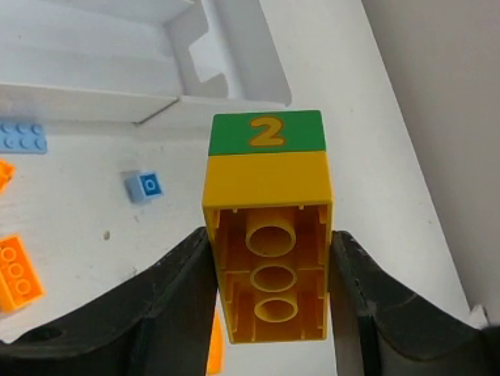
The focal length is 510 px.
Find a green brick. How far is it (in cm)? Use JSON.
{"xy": [267, 131], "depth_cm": 13.6}
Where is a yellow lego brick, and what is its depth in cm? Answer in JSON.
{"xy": [267, 203], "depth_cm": 11.9}
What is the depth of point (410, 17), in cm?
80.1
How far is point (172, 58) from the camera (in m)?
0.373
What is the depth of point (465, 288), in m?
0.783
